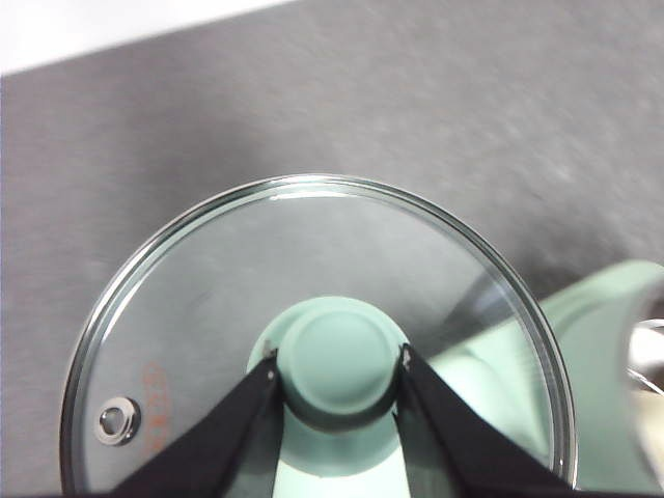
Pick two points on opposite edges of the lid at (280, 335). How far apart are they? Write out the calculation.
Real size ≈ 14.9 cm
Edge pixels: (82, 335), (551, 335)
Apparent size = 551 − 82 = 469 px
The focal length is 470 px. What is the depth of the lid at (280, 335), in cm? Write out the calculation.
Distance = focal length × real size ÷ apparent size = 470 × 14.9 ÷ 469 = 14.9 cm
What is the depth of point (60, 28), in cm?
41.0
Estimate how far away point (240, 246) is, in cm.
16.4
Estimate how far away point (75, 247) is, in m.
0.36
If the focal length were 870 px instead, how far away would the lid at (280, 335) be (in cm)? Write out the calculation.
Distance = focal length × real size ÷ apparent size = 870 × 14.9 ÷ 469 = 27.6 cm
